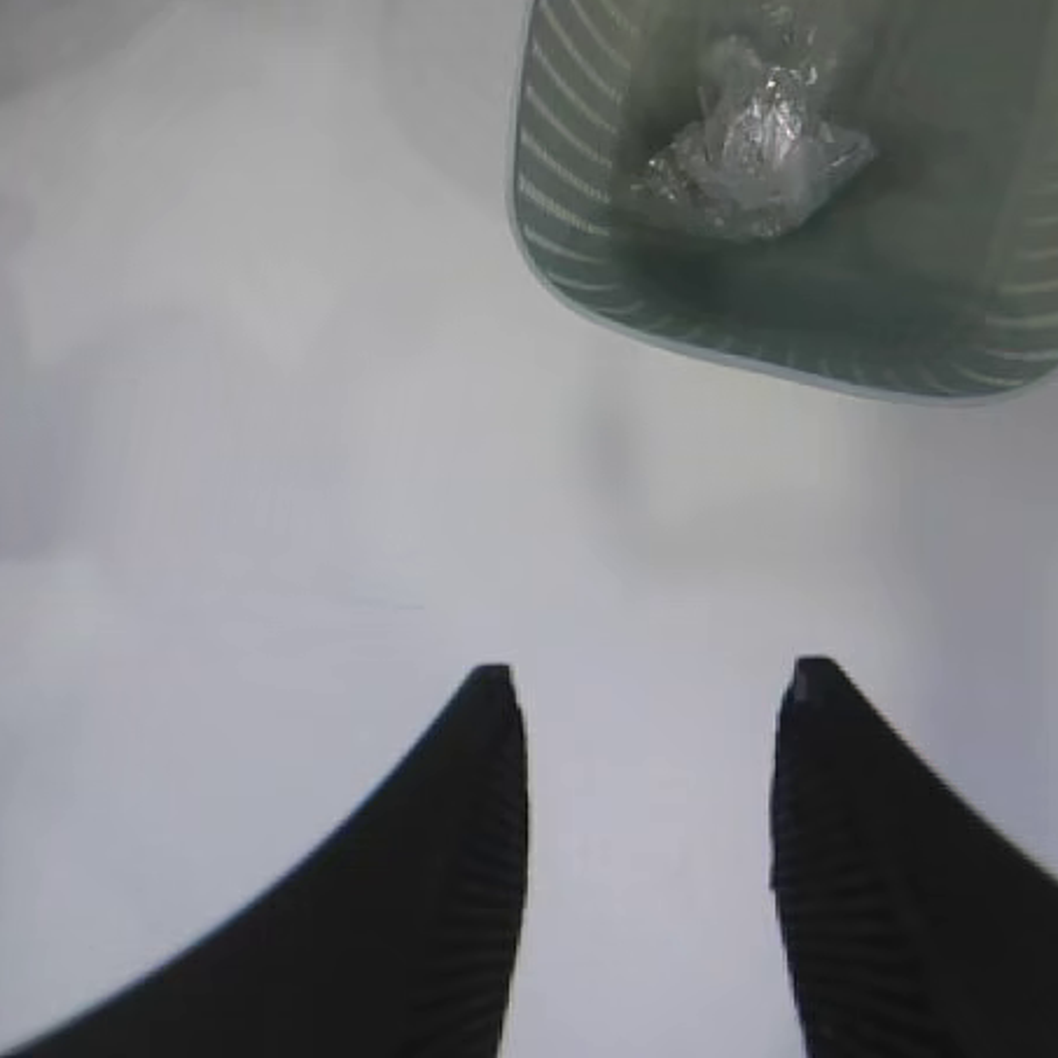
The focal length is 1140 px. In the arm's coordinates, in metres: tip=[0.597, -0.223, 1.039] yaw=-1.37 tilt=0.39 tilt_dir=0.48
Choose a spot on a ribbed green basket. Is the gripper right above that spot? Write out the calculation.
Ribbed green basket: at (606, 244)
Going straight down, the gripper lands at: (712, 490)
Gap right in the picture ~ -0.033 m
Gap up in the picture ~ 0.077 m
Picture right, in the arm's axes = (cos(yaw), sin(yaw)) = (cos(-1.37), sin(-1.37)) = (0.199, -0.980)
Picture up, in the arm's axes = (-sin(yaw), cos(yaw)) = (0.980, 0.199)
Move = gap right * picture right + gap up * picture up = -0.033 * (0.199, -0.980) + 0.077 * (0.980, 0.199) = (0.069, 0.048) m
New position = tip + move = (0.597, -0.223) + (0.069, 0.048) = (0.666, -0.175) m
Distance to move = sqrt(0.069**2 + 0.048**2) = 0.084 m
Lined up (within 0.02 m)? 0.084 >= 0.02, so no
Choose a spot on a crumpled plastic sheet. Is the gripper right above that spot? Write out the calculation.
Crumpled plastic sheet: at (755, 134)
Going straight down, the gripper lands at: (712, 490)
Gap right in the picture ~ 0.013 m
Gap up in the picture ~ 0.105 m
Picture right, in the arm's axes = (cos(yaw), sin(yaw)) = (cos(-1.37), sin(-1.37)) = (0.199, -0.980)
Picture up, in the arm's axes = (-sin(yaw), cos(yaw)) = (0.980, 0.199)
Move = gap right * picture right + gap up * picture up = 0.013 * (0.199, -0.980) + 0.105 * (0.980, 0.199) = (0.105, 0.008) m
New position = tip + move = (0.597, -0.223) + (0.105, 0.008) = (0.702, -0.215) m
Distance to move = sqrt(0.105**2 + 0.008**2) = 0.105 m
Lined up (within 0.02 m)? 0.105 >= 0.02, so no
